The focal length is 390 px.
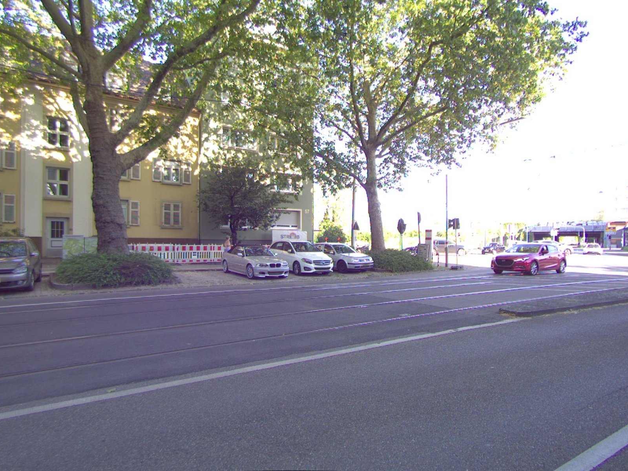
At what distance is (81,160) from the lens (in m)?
23.2

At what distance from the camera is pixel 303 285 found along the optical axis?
471 inches

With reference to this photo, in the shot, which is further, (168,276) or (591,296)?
(168,276)

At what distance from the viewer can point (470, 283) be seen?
1294 centimetres

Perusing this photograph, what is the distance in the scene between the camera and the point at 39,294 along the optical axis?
10.1m

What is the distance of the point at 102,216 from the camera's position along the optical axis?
1359 centimetres

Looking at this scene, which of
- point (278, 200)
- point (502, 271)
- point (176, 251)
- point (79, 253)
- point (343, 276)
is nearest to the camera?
point (79, 253)

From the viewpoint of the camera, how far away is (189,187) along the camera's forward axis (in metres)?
27.3

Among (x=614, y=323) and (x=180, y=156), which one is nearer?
(x=614, y=323)

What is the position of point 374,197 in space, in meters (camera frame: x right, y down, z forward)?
(3.50, -2.16, 22.91)

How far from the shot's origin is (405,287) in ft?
37.9

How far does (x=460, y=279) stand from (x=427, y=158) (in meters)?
14.6

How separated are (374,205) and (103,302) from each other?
16909 mm

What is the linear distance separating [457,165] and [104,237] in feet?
64.4

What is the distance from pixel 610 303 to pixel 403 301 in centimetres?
478

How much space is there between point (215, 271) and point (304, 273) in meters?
4.02

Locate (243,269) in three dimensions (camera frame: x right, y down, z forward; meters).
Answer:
(-3.01, 1.37, 16.27)

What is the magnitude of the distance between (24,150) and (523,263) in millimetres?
27044

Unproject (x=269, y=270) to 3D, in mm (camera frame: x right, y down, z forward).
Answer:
(-1837, 1385, 15787)

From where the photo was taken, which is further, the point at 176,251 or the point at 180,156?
the point at 180,156

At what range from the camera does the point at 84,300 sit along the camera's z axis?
335 inches

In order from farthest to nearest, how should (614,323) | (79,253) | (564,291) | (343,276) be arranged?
(343,276) > (79,253) > (564,291) > (614,323)

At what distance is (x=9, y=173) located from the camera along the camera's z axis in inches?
835
